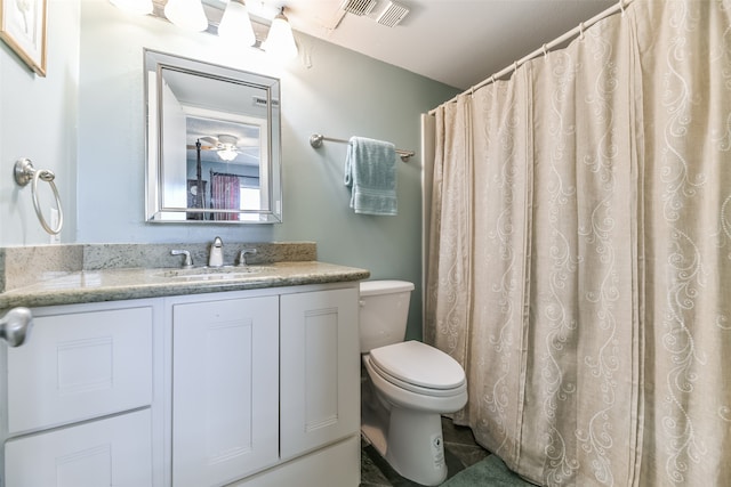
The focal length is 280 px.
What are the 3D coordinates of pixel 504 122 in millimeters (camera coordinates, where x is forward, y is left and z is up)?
(1387, -679, 592)

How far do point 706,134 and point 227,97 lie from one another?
5.82 feet

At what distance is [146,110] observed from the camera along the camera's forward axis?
1180 mm

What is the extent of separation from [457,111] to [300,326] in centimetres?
150

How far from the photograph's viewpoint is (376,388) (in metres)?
1.28

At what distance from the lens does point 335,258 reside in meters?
1.61

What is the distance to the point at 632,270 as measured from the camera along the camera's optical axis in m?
0.97

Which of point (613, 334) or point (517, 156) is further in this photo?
point (517, 156)

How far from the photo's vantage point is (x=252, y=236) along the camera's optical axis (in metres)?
1.41

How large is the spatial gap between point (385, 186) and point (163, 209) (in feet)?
3.56

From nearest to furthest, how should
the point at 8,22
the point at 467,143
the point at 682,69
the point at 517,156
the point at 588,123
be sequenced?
1. the point at 8,22
2. the point at 682,69
3. the point at 588,123
4. the point at 517,156
5. the point at 467,143

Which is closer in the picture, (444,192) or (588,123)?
(588,123)

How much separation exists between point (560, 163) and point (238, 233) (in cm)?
147

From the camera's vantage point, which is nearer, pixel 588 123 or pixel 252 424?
pixel 252 424

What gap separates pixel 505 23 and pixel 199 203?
1.72 metres

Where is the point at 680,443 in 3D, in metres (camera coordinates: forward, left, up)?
(0.87, -0.97, -0.61)

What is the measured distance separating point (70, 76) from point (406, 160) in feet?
5.21

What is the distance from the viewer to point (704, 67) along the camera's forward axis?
86cm

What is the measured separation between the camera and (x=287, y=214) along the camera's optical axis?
149cm

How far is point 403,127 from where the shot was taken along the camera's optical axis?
1.86 meters

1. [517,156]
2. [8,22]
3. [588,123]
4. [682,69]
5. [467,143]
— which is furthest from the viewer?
[467,143]

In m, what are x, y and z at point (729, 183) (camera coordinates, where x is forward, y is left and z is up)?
(0.81, -1.03, 0.17)

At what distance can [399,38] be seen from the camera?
1.54m
